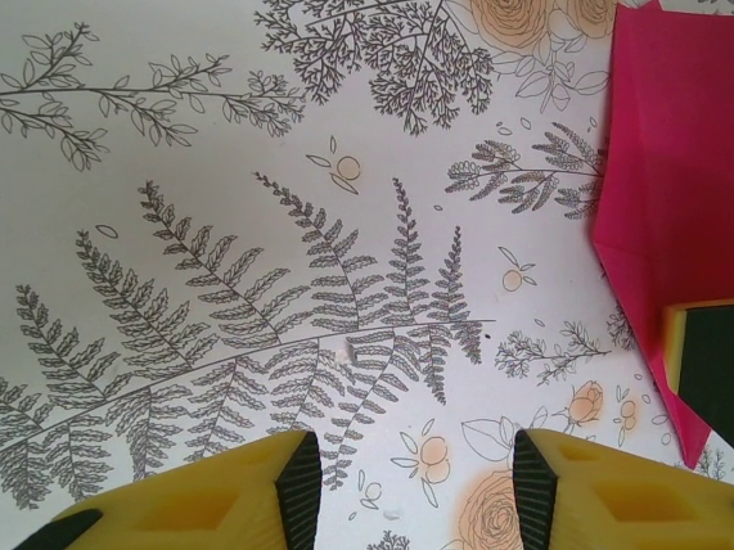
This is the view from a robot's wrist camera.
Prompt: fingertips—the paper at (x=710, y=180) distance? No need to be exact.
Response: That's about 196 mm.

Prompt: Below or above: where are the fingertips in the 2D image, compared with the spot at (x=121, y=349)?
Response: The fingertips appear below the spot at (x=121, y=349) in the 2D image.

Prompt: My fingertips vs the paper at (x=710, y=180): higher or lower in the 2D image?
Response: In the 2D image, the fingertips appear lower than the paper at (x=710, y=180).

